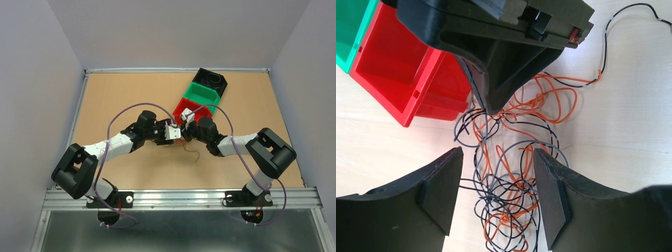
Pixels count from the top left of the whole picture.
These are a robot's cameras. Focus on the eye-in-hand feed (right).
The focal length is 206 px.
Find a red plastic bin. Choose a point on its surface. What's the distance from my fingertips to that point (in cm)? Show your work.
Where the fingertips would meet: at (497, 151), depth ≈ 14.9 cm
Red plastic bin: at (394, 74), depth ≈ 27.3 cm
Ahead = object depth - fingertip depth = 27.3 - 14.9 = 12.4 cm
Right of the fingertips ≈ -14.3 cm
Down from the fingertips ≈ -8.9 cm
Distance = sqrt(ahead^2 + right^2 + down^2) = sqrt(12.4^2 + (-14.3)^2 + (-8.9)^2) = 20.9 cm
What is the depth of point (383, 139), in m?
0.33
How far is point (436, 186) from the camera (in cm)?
9.2
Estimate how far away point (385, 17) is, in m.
0.23
